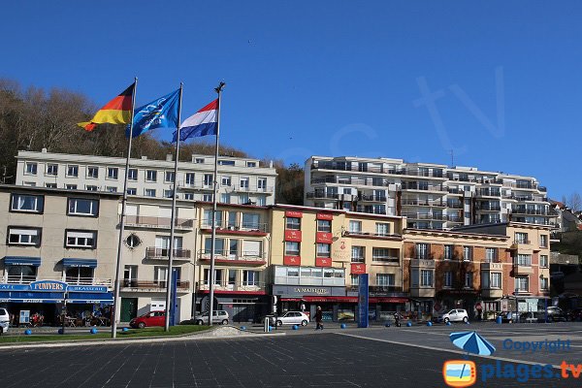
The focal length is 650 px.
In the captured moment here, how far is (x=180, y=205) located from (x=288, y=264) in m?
12.9

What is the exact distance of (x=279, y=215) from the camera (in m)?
67.5

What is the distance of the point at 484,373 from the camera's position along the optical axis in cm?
1884

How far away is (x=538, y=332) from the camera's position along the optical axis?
128 ft

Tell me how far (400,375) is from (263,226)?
4873 centimetres

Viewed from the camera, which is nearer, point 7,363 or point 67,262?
point 7,363

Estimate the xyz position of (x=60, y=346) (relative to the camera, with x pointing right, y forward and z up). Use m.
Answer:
(-10.64, 29.86, -7.06)

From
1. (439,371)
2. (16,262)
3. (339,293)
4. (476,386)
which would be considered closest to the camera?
(476,386)

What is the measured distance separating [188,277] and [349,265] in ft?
60.4

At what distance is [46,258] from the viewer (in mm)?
56281

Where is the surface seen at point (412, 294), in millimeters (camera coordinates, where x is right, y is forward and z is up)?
(13643, 72438, -11251)

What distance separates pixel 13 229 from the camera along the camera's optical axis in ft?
183

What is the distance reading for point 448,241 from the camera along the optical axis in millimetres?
76500

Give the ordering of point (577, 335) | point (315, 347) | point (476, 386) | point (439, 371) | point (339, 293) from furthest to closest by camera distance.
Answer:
point (339, 293) > point (577, 335) > point (315, 347) > point (439, 371) > point (476, 386)

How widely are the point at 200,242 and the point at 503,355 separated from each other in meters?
42.9

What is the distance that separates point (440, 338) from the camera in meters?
34.5

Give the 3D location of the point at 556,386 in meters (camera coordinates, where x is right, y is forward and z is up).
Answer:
(6.81, 16.59, -4.94)

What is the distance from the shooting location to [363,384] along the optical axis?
1711 cm

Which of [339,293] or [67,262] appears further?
[339,293]

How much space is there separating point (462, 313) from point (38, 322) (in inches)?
1522

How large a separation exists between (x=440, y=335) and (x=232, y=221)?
107 feet

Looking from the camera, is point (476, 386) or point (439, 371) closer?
point (476, 386)

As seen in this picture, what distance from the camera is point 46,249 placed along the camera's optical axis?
56.4m
